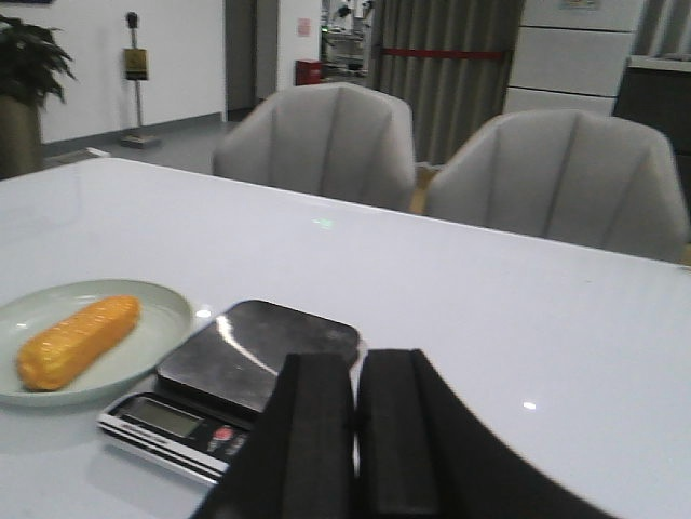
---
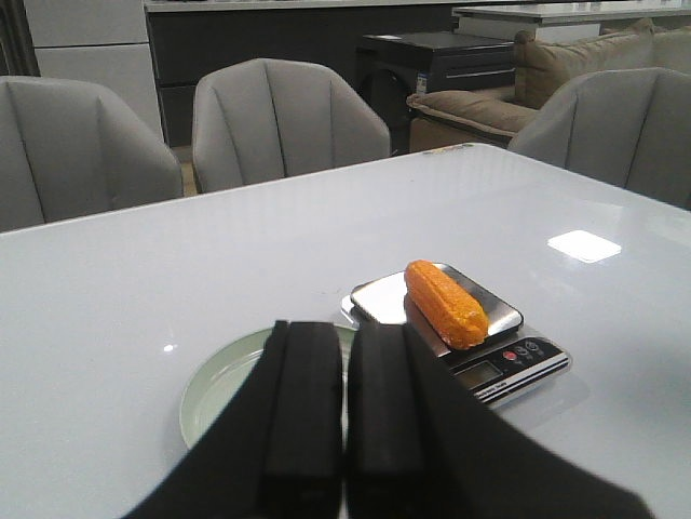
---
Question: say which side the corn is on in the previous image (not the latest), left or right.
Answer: left

